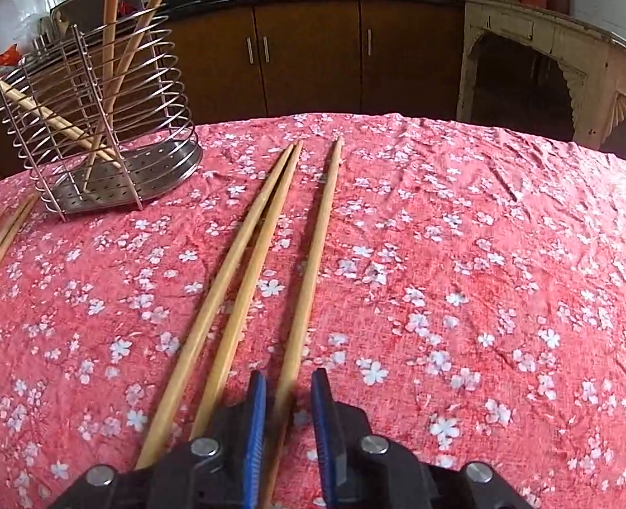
- Depth of the spot at <128, 457> from the viewer? In cm, please.
- Somewhere near 10.0 cm.
- Determine whether the spot at <105, 165> or the spot at <555, 450> is closer to the camera.
- Going with the spot at <555, 450>.
- How much distance separates the camera from the spot at <353, 100>? In cm, please.
- It's about 126.7 cm away.
- Tell me how far into the scene the spot at <100, 106> sits, measured from the camera. In cm, please.
- Its depth is about 16.3 cm.
